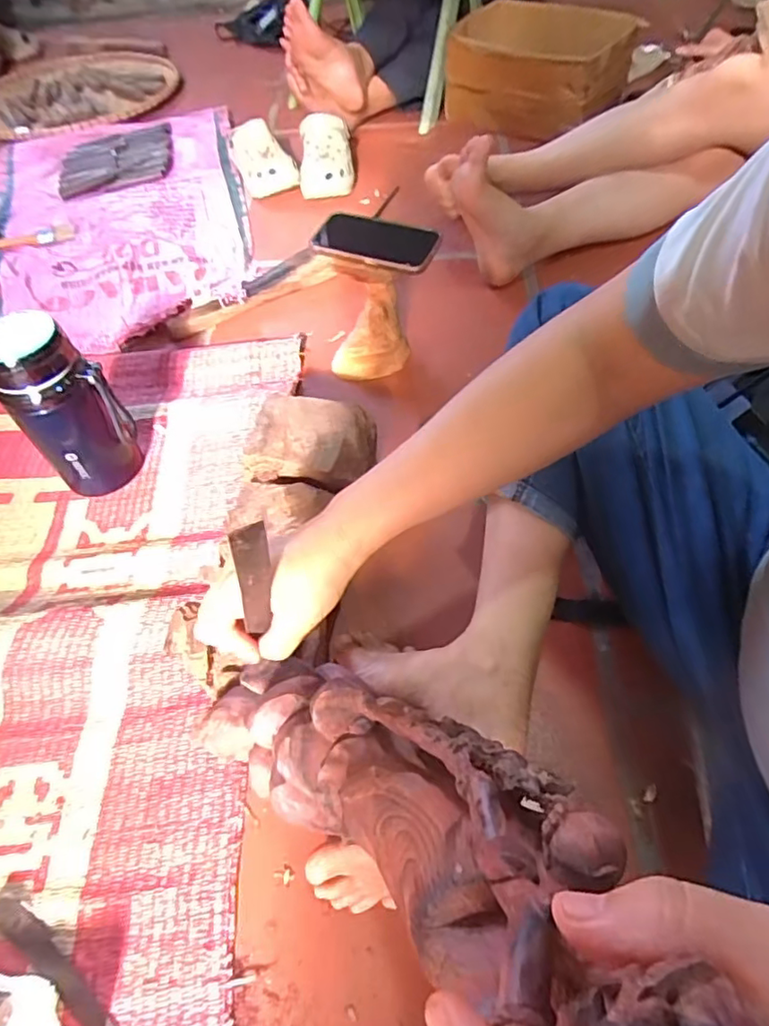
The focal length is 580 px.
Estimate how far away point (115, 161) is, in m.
1.16
